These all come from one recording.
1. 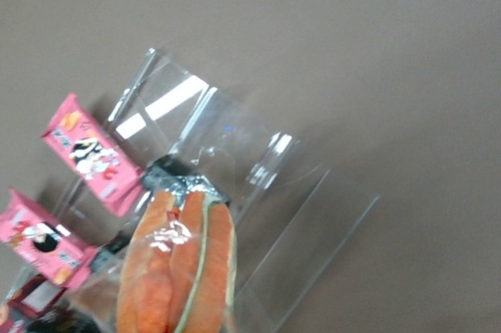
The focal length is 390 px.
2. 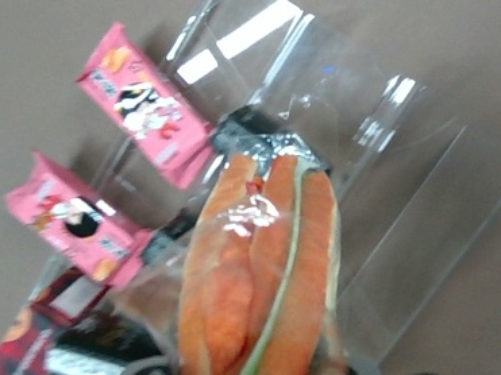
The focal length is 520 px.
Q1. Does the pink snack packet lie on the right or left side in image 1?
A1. Left.

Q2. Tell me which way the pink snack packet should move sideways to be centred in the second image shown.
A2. Right.

